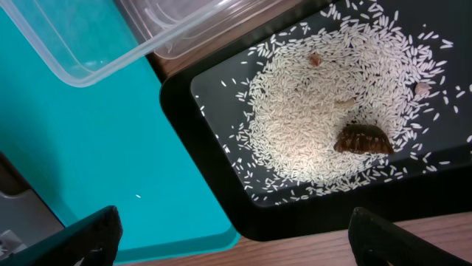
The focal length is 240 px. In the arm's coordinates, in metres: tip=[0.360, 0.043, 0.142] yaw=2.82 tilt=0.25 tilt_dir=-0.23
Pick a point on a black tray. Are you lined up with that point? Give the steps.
Black tray: pixel (426, 195)
Going straight down, the gripper lands at: (273, 104)
Gap right in the image ~ 0.139 m
Gap up in the image ~ -0.065 m
Image right, in the arm's axes = (cos(yaw), sin(yaw)) = (cos(2.82), sin(2.82)) = (-0.949, 0.316)
Image up, in the arm's axes = (-sin(yaw), cos(yaw)) = (-0.316, -0.949)
Move = gap right * image right + gap up * image up = 0.139 * (-0.949, 0.316) + (-0.065) * (-0.316, -0.949) = (-0.111, 0.106) m
Target = tip + move = (0.360, 0.043) + (-0.111, 0.106) = (0.249, 0.149) m
Distance to move = sqrt((-0.111)**2 + 0.106**2) = 0.153 m
Lined up (within 0.02 m)? 0.153 >= 0.02, so no
